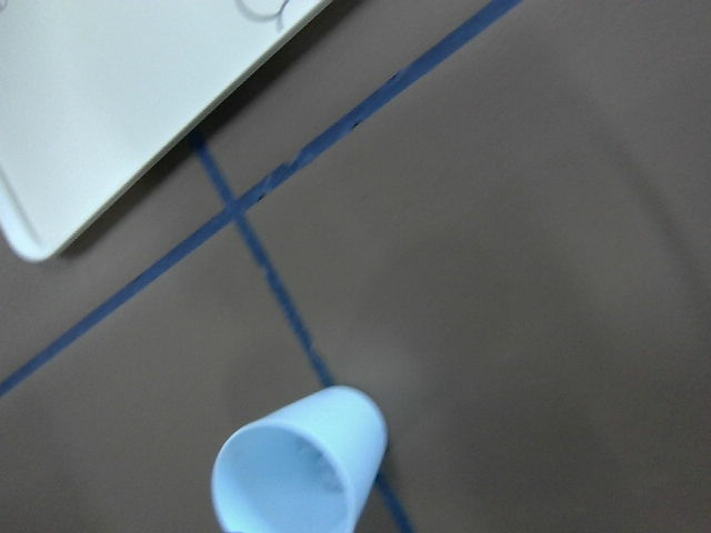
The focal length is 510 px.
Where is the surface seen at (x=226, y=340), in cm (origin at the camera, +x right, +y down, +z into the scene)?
(-8.9, 5.1, 34.8)

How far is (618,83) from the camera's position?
0.254m

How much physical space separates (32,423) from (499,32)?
17.72 inches

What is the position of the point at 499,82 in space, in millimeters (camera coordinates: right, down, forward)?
(76, -97, 273)

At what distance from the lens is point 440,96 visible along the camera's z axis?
28.4cm

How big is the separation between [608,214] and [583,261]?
0.026m

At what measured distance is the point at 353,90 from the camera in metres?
0.301

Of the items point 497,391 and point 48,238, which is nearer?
point 497,391

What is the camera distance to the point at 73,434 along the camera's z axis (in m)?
0.405

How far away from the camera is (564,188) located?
26.7 centimetres

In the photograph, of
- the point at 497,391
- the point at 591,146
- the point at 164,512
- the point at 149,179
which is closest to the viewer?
the point at 591,146

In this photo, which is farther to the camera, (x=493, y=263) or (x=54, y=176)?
(x=54, y=176)

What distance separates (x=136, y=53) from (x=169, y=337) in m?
0.196

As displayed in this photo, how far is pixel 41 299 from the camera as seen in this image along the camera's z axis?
40.3 cm

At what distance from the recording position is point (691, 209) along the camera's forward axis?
0.816 ft

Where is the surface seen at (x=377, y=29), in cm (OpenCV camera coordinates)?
(1.2, -13.4, 29.3)

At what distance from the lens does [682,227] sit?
0.822ft

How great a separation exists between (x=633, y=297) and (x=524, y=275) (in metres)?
0.054

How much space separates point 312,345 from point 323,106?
0.148 metres

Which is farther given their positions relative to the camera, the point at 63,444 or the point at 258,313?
the point at 63,444

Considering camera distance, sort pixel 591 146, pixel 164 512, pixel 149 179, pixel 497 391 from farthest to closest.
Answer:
pixel 164 512 → pixel 149 179 → pixel 497 391 → pixel 591 146

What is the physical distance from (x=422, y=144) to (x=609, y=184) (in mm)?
99

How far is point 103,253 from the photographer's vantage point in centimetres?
37.7
